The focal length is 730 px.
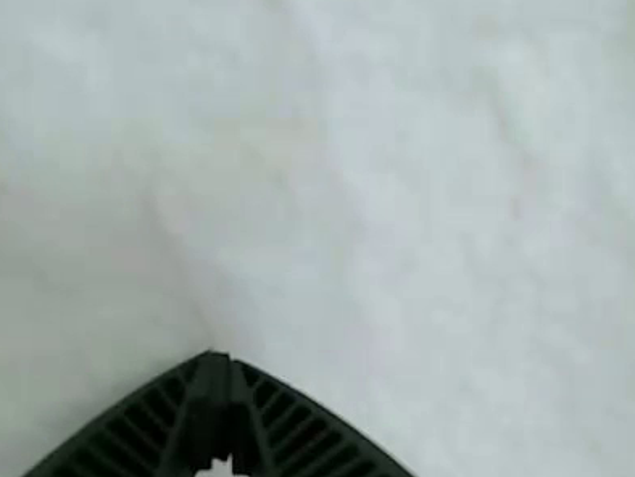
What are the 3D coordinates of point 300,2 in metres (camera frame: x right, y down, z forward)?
(-0.003, -0.040, 0.126)

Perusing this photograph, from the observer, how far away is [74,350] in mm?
128

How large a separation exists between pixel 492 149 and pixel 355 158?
25 mm

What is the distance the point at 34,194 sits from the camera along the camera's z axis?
12.5 centimetres

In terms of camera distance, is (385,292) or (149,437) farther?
(385,292)

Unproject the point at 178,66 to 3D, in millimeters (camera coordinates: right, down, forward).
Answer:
(-24, -30, 126)

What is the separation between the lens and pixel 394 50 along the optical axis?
12.9 centimetres

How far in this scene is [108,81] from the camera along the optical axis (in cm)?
12.5

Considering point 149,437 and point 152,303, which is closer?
point 149,437

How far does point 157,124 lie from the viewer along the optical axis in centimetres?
12.8

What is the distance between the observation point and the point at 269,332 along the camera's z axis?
13.5 cm

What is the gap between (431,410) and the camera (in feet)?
0.46

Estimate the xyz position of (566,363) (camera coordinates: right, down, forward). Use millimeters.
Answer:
(47, 24, 141)

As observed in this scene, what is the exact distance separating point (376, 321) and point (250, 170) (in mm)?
36

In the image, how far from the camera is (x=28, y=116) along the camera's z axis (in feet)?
0.41

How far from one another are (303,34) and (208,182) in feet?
0.10

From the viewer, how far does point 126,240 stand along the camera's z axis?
128mm

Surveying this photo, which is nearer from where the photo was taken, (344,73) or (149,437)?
(149,437)

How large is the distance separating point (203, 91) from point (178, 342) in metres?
0.04

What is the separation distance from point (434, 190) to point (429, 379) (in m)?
0.04

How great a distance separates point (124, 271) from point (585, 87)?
8.8 cm
